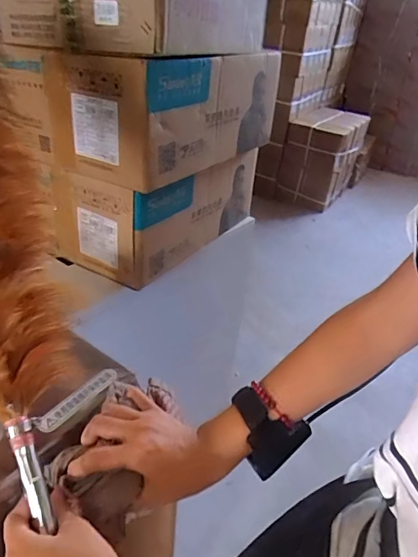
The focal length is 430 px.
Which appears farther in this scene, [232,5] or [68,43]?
[232,5]

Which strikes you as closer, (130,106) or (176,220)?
(130,106)

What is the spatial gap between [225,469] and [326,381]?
12.2 cm

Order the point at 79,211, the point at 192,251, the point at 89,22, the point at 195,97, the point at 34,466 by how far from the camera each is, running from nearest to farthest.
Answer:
the point at 34,466, the point at 89,22, the point at 195,97, the point at 79,211, the point at 192,251

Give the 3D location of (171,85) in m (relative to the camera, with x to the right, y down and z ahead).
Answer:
(-0.058, -0.298, 0.649)

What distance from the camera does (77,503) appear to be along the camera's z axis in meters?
0.36

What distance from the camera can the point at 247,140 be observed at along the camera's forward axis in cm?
92.8

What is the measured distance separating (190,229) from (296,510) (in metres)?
0.54

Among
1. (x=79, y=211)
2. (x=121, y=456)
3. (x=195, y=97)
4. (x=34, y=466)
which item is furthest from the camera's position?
(x=79, y=211)

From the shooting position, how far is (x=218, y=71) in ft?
2.46

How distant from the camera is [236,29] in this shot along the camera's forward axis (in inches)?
29.78

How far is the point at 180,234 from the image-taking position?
0.86m

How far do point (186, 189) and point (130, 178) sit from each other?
0.15 metres

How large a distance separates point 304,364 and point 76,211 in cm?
57.2

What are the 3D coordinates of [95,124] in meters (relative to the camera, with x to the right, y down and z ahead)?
(-0.185, -0.251, 0.683)

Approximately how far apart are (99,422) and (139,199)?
410mm

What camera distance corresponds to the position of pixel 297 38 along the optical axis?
2549mm

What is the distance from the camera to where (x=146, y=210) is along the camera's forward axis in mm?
742

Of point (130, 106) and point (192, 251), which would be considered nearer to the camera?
point (130, 106)

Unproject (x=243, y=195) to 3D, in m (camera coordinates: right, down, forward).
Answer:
(0.085, -0.205, 1.065)

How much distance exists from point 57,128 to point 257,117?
417 millimetres

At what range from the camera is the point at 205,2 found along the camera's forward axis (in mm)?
637

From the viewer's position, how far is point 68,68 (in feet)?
2.19
